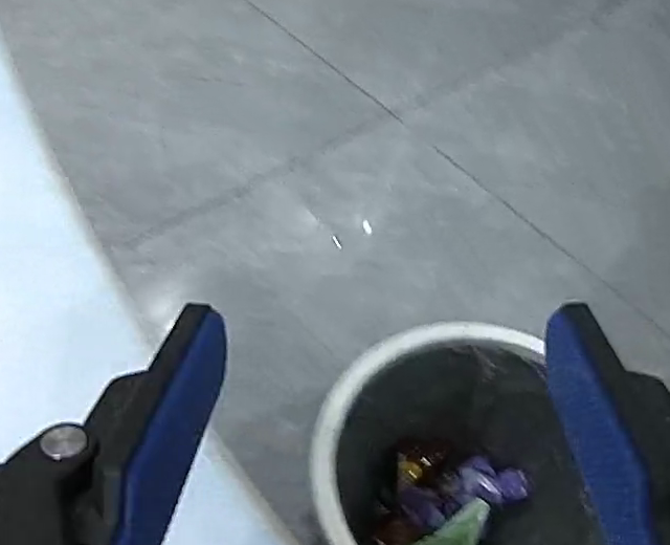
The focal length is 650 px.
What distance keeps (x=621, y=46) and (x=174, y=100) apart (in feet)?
3.580

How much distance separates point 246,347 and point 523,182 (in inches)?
21.41

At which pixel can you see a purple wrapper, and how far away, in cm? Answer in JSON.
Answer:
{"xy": [487, 482], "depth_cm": 55.9}

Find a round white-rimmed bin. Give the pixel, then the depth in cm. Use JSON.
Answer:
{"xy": [327, 433], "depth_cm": 41.6}

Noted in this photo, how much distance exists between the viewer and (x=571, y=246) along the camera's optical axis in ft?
3.086

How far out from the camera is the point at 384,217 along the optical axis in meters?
0.912

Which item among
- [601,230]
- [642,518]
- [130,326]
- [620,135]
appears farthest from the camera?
[620,135]

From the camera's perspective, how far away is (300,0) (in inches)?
48.84

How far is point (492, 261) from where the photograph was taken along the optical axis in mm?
895

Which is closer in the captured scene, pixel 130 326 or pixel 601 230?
pixel 130 326

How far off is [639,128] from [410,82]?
0.493 metres

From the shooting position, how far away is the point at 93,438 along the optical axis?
0.082m

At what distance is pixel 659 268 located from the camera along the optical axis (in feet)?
3.101

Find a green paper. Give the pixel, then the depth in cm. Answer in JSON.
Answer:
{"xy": [446, 536], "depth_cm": 52.8}

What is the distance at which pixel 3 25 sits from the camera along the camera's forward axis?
1.020m

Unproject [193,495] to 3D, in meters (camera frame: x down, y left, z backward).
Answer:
(0.072, 0.045, -0.193)

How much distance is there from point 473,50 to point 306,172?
539 millimetres

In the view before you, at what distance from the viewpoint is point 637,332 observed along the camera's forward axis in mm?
855

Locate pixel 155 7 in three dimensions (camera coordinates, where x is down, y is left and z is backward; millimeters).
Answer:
(-497, 358, -1137)

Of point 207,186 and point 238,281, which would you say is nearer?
point 238,281
